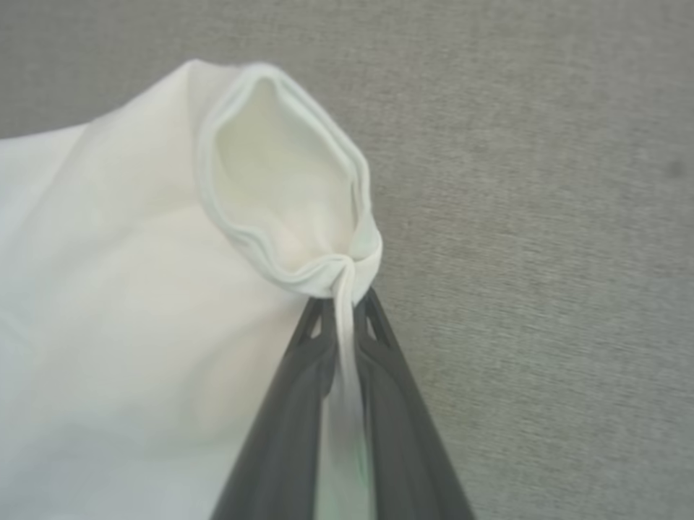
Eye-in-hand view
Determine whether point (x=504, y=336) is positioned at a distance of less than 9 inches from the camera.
yes

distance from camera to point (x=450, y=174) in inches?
5.6

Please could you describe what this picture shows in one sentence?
A close-up view shows two dark, tapered gripper fingers holding the hemmed edge of a white cloth item, which forms a loop-like opening over a plain grey textured surface.

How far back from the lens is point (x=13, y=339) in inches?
5.3

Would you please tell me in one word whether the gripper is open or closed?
Closed

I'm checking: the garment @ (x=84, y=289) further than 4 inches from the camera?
yes

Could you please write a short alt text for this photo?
Dark gripper fingers pinch the edge of a white piece of fabric above a grey surface.

